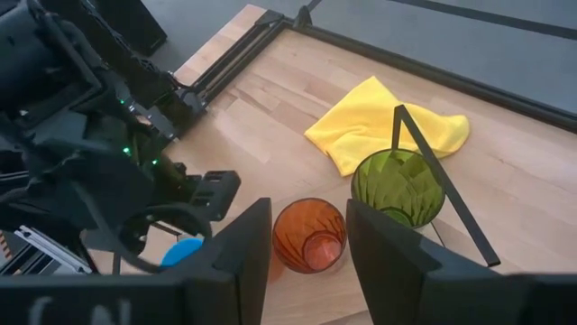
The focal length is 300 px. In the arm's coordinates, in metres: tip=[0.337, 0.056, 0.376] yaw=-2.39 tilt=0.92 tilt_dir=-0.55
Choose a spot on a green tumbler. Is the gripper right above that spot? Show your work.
Green tumbler: at (396, 184)
Where the gripper would land: (383, 301)
Error right in the image ≈ 0.041 m
Error up in the image ≈ 0.117 m
Image right, in the arm's axes = (cos(yaw), sin(yaw)) = (cos(-2.39), sin(-2.39)) = (-0.731, -0.683)
Image up, in the arm's axes = (-sin(yaw), cos(yaw)) = (0.683, -0.731)
Move = error right × image right + error up × image up = 0.041 × (-0.731, -0.683) + 0.117 × (0.683, -0.731) = (0.050, -0.114) m
New position = tip + move = (0.337, 0.056) + (0.050, -0.114) = (0.387, -0.058) m
Distance to move = √(0.050² + (-0.114)²) = 0.124 m
Lined up (within 0.02 m)? 0.124 ≥ 0.02, so no
